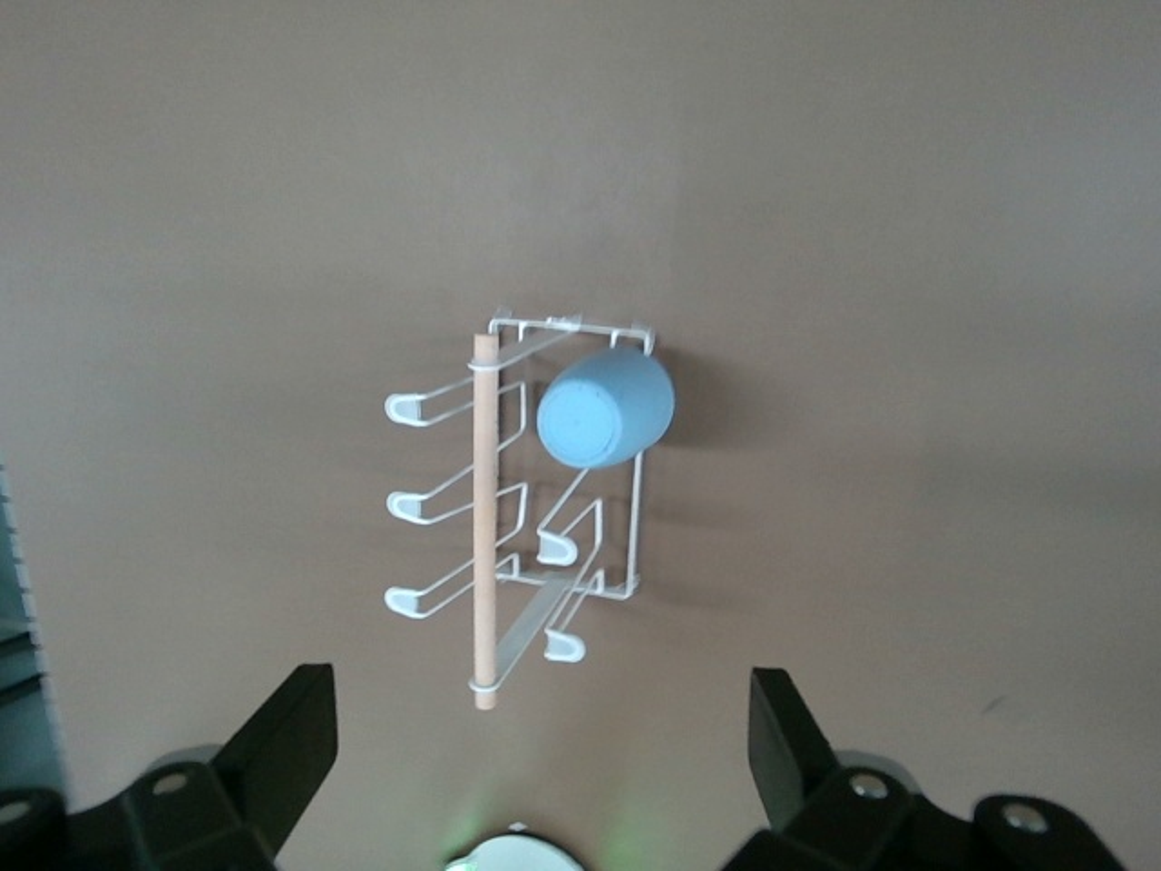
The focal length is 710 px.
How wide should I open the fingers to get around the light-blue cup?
About 7.1 cm.
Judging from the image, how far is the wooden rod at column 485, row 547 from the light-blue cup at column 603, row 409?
About 11.5 cm.
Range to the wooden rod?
About 43.6 cm.
